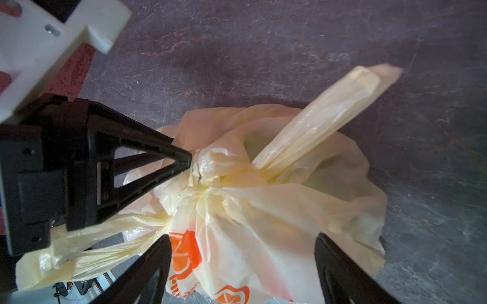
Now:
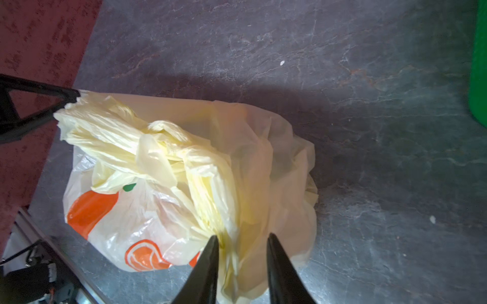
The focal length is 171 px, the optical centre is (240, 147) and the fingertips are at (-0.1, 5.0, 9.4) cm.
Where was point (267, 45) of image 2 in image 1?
[342, 70]
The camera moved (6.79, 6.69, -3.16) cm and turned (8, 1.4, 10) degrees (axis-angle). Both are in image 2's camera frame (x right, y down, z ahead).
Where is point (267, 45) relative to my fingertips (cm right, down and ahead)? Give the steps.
Match in image 1: (342, 70)
Lens distortion: small
Corrected for the turn = (342, 70) rotated by (-8, -1.4, -10) degrees = (319, 83)
Parallax in x = 319 - 267 = 52 px
Pixels from centre = 319 - 240 = 79 px
Depth = (focal length × move right - pixels from centre × move ahead) / parallax = (171 × 6.79 - 79 × (-3.16)) / 52 = (1161.09 - (-249.64)) / 52 = 1410.73 / 52 = 27.1 cm
Right of the camera ≈ 4.3 cm
Down from the camera ≈ -15.2 cm
From the fingertips = (right, down, depth) - fingertips = (4.3, -15.2, 27.1) - (-0.1, 5.0, 9.4) = (4.4, -20.2, 17.7) cm
Between the fingers? no
